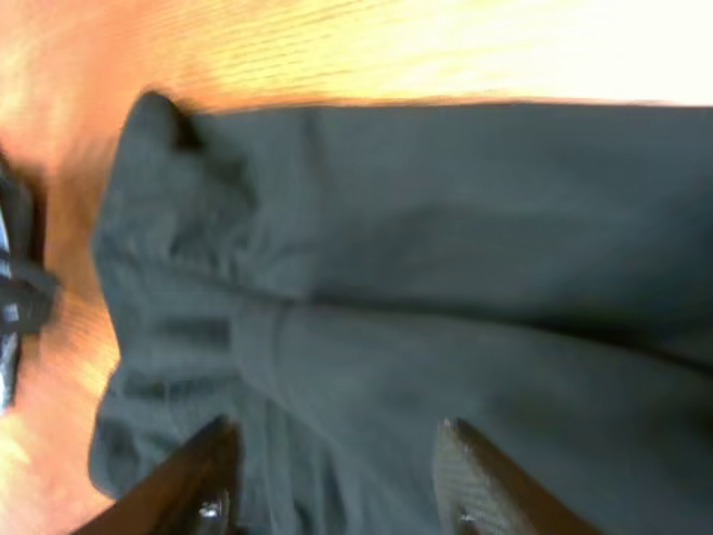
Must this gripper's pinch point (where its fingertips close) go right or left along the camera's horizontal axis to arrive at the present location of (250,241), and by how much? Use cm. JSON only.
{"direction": "left", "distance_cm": 4.8}

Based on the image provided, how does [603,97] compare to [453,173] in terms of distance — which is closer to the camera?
[603,97]

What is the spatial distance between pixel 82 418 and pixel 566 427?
0.365 m

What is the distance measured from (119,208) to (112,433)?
0.138m

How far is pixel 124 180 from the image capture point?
9.24 inches

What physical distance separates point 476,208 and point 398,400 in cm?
7.7

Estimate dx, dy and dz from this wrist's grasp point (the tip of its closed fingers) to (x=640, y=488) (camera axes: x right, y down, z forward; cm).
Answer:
(7.9, 2.4, 3.4)

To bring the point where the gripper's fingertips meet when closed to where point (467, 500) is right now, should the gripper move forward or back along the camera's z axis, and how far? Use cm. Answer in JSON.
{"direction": "back", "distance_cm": 1.8}

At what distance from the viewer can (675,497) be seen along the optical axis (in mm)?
126

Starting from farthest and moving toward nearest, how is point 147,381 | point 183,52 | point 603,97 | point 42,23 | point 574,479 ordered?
point 42,23
point 183,52
point 147,381
point 603,97
point 574,479

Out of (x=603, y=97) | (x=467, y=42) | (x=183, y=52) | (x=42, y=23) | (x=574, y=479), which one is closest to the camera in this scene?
(x=574, y=479)

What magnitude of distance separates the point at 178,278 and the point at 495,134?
0.156 m

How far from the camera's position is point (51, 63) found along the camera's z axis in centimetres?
40.3

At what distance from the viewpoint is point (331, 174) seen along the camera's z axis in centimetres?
22.5

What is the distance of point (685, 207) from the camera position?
0.486 feet

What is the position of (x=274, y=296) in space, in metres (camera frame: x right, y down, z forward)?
(-0.039, 0.014, 0.228)

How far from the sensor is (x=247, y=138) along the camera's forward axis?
0.853 ft

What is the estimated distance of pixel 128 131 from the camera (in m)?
0.243

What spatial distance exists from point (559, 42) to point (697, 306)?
98 mm

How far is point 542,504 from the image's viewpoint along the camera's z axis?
61mm

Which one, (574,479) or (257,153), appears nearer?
(574,479)

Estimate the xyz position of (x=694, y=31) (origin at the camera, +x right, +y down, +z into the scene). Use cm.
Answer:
(10.1, -7.1, 14.7)

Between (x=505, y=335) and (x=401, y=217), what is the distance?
7.0 cm

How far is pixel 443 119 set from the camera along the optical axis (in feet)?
0.635

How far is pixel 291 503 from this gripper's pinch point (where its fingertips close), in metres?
0.125

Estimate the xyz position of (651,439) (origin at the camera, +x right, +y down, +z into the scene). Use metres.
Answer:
(0.078, 0.046, 0.130)

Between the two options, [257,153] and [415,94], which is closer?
[415,94]
